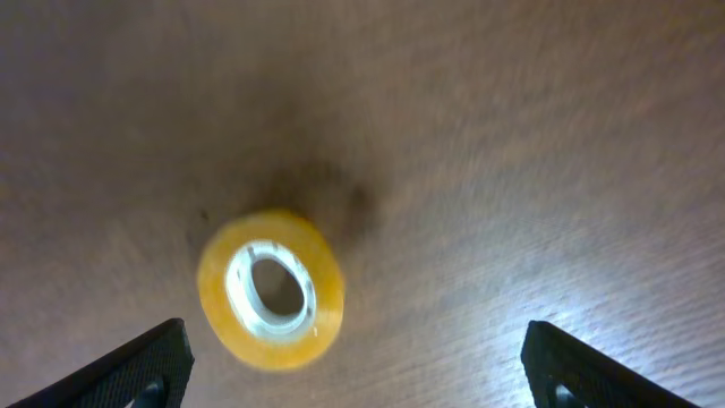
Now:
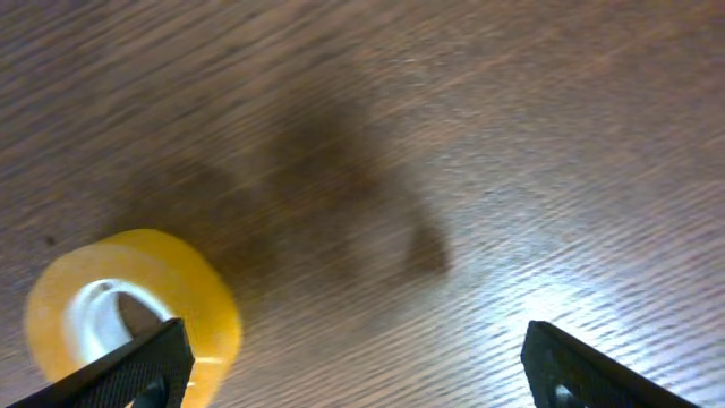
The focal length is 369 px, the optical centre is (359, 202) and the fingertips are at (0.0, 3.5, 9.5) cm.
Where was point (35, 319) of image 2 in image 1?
[206, 270]
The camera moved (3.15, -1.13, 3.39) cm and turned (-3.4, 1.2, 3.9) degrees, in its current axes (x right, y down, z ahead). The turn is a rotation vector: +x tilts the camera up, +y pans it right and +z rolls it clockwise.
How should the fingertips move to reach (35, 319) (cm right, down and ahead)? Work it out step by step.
Same point in image 1: (206, 270)
Lens distortion: small
Corrected for the turn = (206, 270) rotated by (3.4, -1.2, -3.9) degrees = (203, 259)
Shift in x = 203 − 35 = 168 px
Pixels from centre = 203 − 359 = -156 px
Depth = (focal length × move right − pixels from centre × move ahead) ÷ shift = (369 × 3.15 − (-156) × 3.39) ÷ 168 = (1162.35 − (-528.84)) ÷ 168 = 1691.19 ÷ 168 = 10.1 cm
Right of the camera = (x − centre x) × depth ÷ focal length = (35 − 359) × 10.1 ÷ 369 = -8.9 cm
Down from the camera = (y − centre y) × depth ÷ focal length = (319 − 202) × 10.1 ÷ 369 = 3.2 cm
From the fingertips = (right, down, depth) − fingertips = (-8.9, 3.2, 10.1) − (0.0, 3.5, 9.5) = (-8.9, -0.3, 0.6) cm
Is that point where the fingertips would close? no
